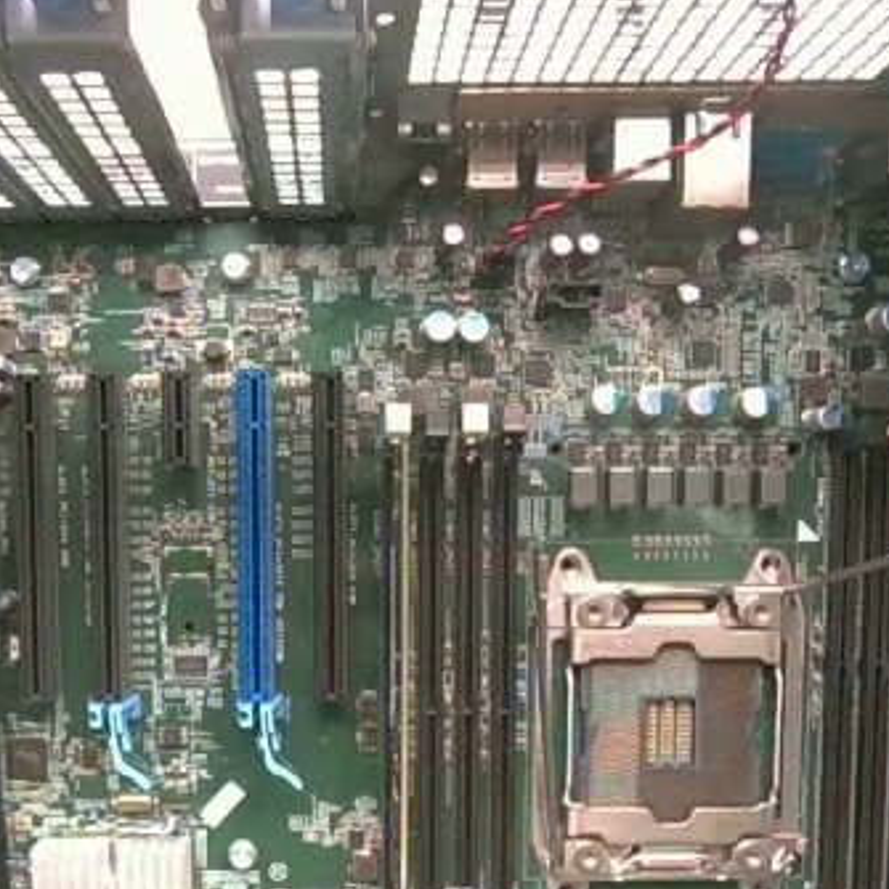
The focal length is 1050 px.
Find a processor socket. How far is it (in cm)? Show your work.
Location: (667, 704)
Opposite edges: (668, 585), (668, 879)
Span in pixels = 879 − 585 = 294 px
Physical span ≈ 8.4 cm
Distance = focal length × physical span / span in pixels = 1050 × 8.4 / 294 = 30.0 cm
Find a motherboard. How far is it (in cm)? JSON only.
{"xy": [420, 524], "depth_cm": 29.2}
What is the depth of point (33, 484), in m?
0.29
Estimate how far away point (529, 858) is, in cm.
30.0
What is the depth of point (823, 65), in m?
0.24
